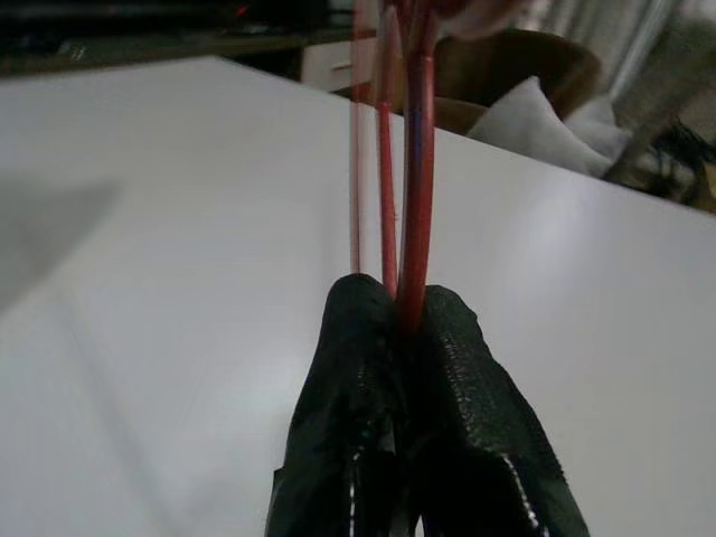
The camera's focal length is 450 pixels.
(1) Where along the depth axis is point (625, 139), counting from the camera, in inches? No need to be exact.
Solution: 42
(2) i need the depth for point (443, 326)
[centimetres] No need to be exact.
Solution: 7
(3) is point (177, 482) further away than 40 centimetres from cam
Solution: nope
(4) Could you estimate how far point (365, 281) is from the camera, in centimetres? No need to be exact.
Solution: 8
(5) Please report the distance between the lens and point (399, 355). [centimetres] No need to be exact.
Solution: 7
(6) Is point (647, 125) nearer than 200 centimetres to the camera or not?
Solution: yep
